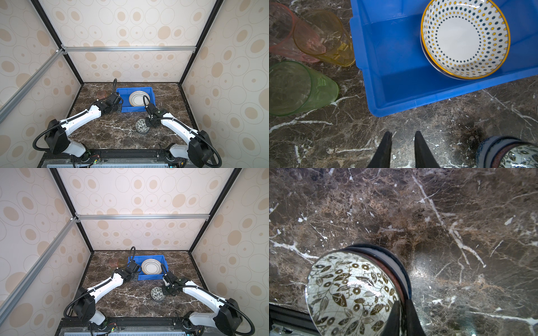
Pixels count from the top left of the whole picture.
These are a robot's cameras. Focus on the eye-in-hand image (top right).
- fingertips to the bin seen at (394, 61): 19.4 cm
